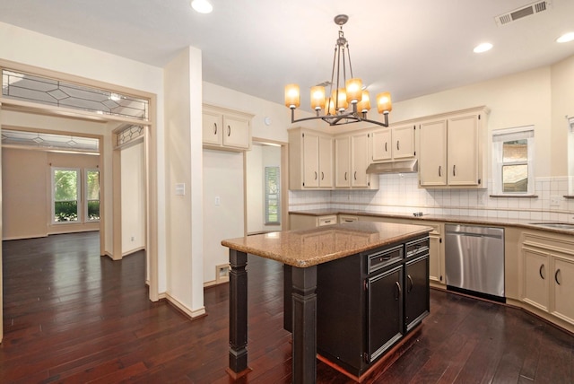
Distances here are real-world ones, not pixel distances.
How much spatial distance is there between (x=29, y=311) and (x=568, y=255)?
18.0ft

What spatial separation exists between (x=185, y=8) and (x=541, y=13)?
300 centimetres

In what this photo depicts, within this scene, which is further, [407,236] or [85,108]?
[85,108]

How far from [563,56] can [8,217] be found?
36.8 feet

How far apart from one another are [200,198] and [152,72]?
1.71 m

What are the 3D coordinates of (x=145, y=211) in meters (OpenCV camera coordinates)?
(-1.87, 0.26, 3.64)

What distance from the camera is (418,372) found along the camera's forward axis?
1.99 meters

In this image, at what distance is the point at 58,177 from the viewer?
27.5 feet

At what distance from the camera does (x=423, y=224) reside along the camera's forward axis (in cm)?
378

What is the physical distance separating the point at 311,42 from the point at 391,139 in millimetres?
2262

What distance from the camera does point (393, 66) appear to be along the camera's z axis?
3.35 meters

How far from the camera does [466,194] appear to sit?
3.95 metres

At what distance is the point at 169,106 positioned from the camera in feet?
10.8

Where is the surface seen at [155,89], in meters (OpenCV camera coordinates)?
(-1.60, -1.25, 3.35)

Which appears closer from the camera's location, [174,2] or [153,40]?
[174,2]

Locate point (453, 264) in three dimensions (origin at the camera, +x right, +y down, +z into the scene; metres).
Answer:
(2.12, 0.92, 3.50)

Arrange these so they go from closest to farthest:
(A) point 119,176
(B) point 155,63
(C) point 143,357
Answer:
(C) point 143,357, (B) point 155,63, (A) point 119,176

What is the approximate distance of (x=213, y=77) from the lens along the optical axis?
371cm

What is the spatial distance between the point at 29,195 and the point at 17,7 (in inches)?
286

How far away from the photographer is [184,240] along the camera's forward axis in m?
3.03

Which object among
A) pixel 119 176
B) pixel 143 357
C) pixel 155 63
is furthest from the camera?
pixel 119 176

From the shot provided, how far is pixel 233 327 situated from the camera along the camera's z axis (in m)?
2.00
